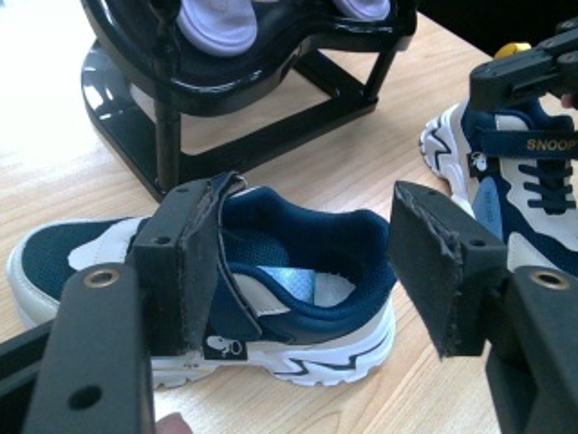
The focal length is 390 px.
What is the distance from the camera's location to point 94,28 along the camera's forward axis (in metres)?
0.22

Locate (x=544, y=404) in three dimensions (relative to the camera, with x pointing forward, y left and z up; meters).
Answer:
(0.057, -0.037, -0.027)

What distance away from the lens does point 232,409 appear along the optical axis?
0.22 meters

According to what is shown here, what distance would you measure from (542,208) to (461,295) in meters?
0.27

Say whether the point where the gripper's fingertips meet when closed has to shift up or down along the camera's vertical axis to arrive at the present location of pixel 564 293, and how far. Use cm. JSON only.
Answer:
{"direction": "down", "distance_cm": 1.8}

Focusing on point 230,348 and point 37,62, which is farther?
point 37,62

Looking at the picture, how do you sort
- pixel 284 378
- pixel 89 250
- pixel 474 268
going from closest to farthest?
pixel 474 268 < pixel 89 250 < pixel 284 378

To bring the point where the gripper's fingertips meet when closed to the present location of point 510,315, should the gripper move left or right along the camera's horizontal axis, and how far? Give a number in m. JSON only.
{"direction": "right", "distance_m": 0.038}

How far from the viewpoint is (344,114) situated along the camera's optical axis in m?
0.40

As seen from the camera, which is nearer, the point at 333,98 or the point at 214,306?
the point at 214,306

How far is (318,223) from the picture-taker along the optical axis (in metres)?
0.21

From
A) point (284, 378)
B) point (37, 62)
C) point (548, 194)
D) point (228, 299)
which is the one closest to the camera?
point (228, 299)

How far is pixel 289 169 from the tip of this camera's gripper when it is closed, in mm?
244

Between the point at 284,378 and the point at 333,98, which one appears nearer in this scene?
the point at 284,378

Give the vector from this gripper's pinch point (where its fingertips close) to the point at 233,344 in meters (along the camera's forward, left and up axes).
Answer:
(0.078, 0.028, -0.065)

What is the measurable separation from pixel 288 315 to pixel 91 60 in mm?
323

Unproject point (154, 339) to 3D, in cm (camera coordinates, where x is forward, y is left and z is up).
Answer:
(7.9, 2.8, -2.5)

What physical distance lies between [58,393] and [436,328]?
2.94 inches

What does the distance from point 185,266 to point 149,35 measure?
0.19 m

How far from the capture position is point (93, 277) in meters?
0.07

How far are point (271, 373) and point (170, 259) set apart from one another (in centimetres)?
18.2

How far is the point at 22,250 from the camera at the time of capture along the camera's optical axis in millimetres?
199

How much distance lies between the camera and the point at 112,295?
0.221 ft

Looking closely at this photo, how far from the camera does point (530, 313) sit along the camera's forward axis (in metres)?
0.07

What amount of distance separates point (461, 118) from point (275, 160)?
6.81 inches

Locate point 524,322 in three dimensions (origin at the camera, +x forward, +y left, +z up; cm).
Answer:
(6.6, -3.9, -1.8)

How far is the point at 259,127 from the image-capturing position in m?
0.37
